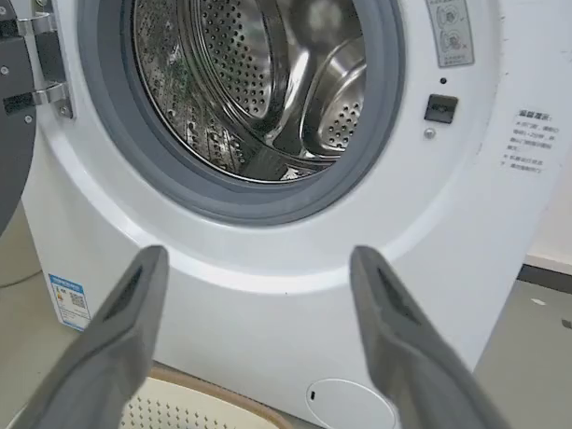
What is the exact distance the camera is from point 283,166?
32.38 inches

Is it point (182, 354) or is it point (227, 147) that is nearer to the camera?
point (182, 354)

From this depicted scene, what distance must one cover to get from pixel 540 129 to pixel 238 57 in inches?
23.19

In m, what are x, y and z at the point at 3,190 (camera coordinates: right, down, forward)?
(-0.310, -0.026, 0.476)

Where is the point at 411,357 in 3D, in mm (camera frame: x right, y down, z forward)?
(21, 24, 77)

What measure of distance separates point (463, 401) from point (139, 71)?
1.806 ft

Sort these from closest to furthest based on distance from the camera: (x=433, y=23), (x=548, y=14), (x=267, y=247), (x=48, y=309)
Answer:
1. (x=548, y=14)
2. (x=433, y=23)
3. (x=267, y=247)
4. (x=48, y=309)

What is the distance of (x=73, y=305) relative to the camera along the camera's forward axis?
694 millimetres

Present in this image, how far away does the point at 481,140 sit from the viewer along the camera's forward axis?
14.85 inches

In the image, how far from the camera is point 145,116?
0.557m

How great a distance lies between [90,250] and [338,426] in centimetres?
41.5

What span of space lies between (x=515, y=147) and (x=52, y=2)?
460mm

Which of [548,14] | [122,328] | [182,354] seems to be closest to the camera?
[122,328]

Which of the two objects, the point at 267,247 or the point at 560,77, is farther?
the point at 267,247

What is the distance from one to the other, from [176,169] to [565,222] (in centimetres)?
73.3

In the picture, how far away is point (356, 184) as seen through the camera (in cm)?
44.8

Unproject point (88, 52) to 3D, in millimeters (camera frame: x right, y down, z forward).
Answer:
(-211, -172, 477)

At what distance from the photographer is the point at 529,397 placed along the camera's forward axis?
2.401 feet

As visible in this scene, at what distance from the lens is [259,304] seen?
54.4 centimetres

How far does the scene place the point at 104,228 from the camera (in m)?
0.577

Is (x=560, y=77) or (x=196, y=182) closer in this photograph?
(x=560, y=77)

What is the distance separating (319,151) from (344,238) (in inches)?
15.89

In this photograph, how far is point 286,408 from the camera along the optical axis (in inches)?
24.64
